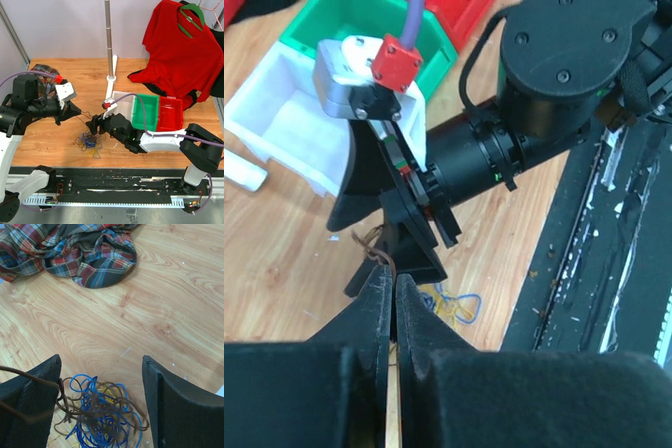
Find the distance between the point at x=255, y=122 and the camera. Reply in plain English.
Estimated at 46.8 cm.
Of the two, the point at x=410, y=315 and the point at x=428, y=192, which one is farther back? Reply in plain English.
I'd go with the point at x=428, y=192.
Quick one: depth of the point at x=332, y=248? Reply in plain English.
I'd estimate 47.0 cm.
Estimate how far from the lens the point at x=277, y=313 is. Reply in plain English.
The depth is 44.5 cm.
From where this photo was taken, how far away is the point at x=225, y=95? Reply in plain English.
51.1 cm or so.
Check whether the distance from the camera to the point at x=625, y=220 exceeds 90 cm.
No
